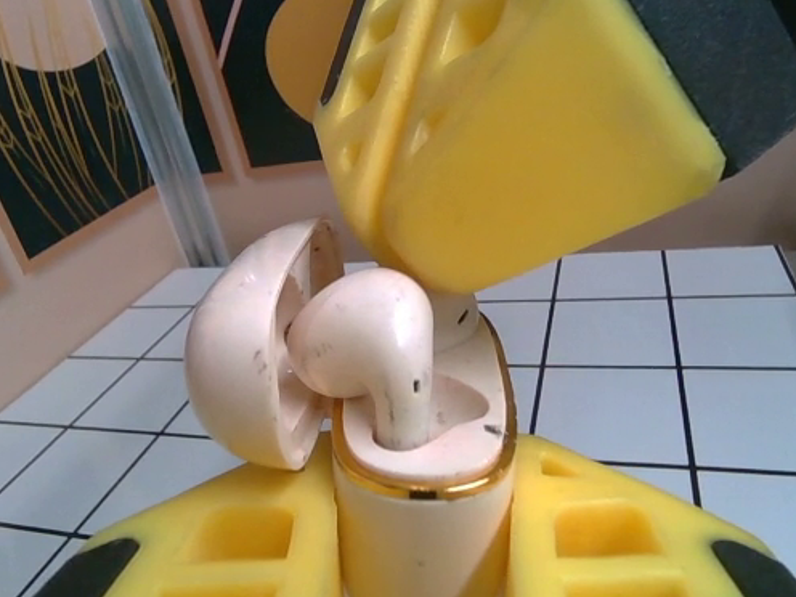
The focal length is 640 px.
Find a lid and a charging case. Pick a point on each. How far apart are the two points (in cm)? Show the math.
Lid: pixel (254, 352), depth ≈ 6.8 cm
Charging case: pixel (418, 495), depth ≈ 6.5 cm
Offset across the image ≈ 2.3 cm
Depth offset = 6.8 - 6.5 = 0.3 cm
Distance = √(offset across the image² + depth offset²) = √(2.3² + 0.3²) = 2.3 cm
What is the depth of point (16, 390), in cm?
61.5
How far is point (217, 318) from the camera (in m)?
0.071
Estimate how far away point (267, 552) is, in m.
0.071
